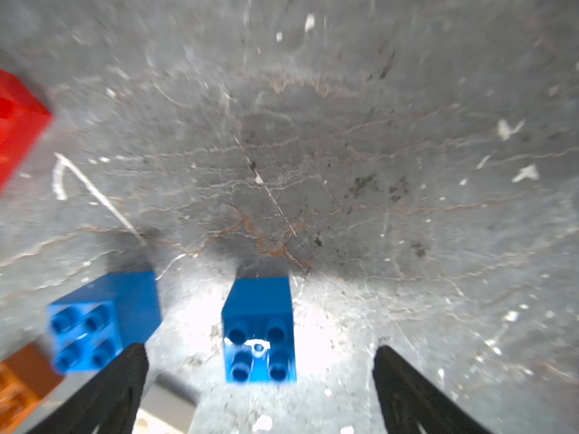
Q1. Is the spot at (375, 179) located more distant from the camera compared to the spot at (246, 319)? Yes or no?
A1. Yes.

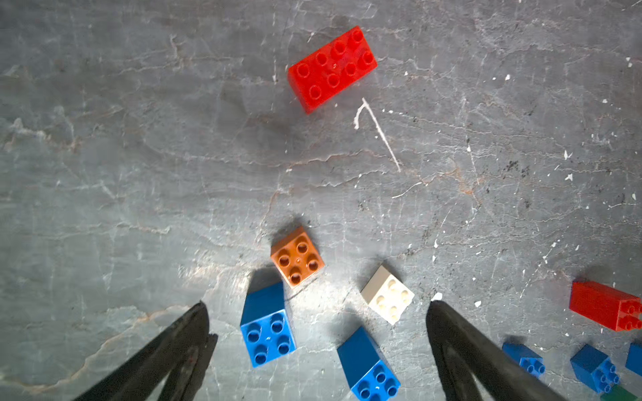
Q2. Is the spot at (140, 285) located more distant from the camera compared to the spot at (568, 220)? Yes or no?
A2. No.

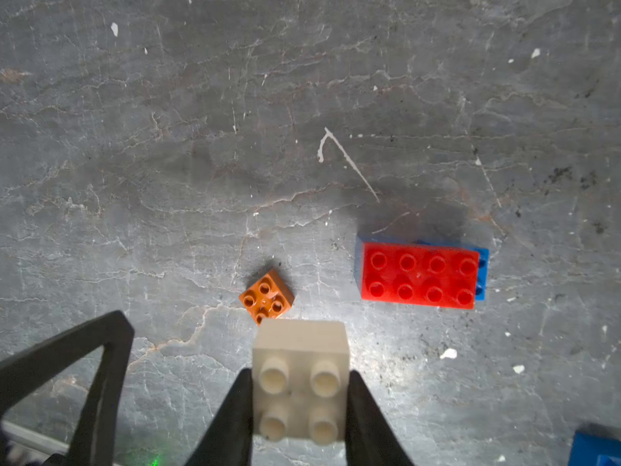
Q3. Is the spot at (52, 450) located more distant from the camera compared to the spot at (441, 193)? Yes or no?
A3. Yes.

